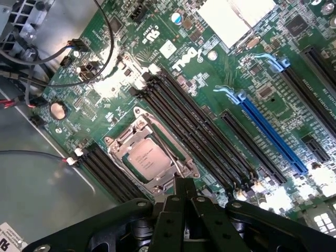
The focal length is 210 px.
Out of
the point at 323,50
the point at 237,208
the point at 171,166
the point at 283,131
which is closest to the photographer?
the point at 237,208

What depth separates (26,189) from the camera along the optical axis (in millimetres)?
212

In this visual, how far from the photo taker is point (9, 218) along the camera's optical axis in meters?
0.188

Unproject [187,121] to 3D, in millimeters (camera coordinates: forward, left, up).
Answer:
(212, -20, 7)

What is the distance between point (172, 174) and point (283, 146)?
11.6cm

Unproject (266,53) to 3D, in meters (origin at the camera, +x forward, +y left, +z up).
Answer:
(0.175, -0.084, 0.064)

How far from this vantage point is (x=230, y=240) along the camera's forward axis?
0.073 meters

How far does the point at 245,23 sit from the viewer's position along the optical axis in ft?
0.544

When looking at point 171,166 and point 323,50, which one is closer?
point 323,50

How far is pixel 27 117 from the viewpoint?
26.2cm

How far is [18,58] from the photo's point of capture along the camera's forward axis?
0.838 ft

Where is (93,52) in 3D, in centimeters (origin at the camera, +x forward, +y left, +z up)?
(21.6, 7.8, 8.0)

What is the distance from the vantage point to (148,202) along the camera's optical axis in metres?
0.106

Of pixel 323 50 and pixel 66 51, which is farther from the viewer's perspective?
pixel 66 51

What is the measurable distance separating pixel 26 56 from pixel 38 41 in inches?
1.09

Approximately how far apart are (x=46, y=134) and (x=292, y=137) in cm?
28.5

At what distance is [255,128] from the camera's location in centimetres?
19.8

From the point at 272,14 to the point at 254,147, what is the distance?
0.112 m

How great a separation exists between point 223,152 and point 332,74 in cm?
11.2

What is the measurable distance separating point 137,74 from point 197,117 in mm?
75

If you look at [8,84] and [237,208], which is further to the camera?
[8,84]

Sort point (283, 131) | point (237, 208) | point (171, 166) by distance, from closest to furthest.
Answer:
1. point (237, 208)
2. point (283, 131)
3. point (171, 166)

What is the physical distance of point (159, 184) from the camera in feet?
0.787
